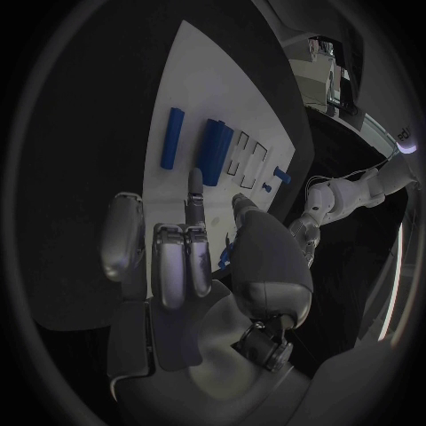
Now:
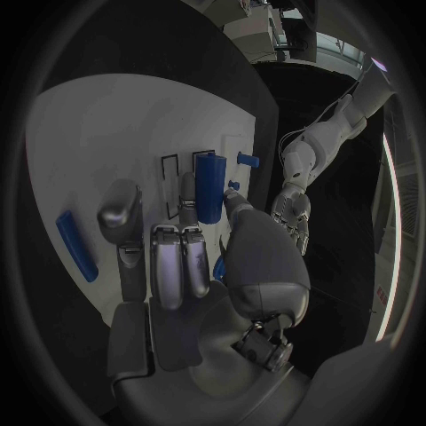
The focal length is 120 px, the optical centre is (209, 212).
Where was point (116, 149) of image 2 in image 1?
[218, 106]
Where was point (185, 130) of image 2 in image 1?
[254, 126]
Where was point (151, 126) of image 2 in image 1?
[239, 109]
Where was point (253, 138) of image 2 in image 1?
[288, 164]
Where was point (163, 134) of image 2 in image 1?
[243, 119]
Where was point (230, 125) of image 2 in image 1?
[277, 143]
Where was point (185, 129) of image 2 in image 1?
[253, 125]
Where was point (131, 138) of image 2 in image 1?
[228, 107]
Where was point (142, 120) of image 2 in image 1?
[236, 101]
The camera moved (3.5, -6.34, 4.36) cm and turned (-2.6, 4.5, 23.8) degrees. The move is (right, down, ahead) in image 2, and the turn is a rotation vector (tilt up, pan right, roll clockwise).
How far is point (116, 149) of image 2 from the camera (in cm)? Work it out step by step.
Same point in image 1: (218, 106)
Lens distortion: too large to triangulate
Depth by eye ≈ 7.8 cm
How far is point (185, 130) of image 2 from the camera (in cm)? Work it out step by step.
Same point in image 1: (254, 126)
Lens distortion: too large to triangulate
Depth by eye ≈ 12.7 cm
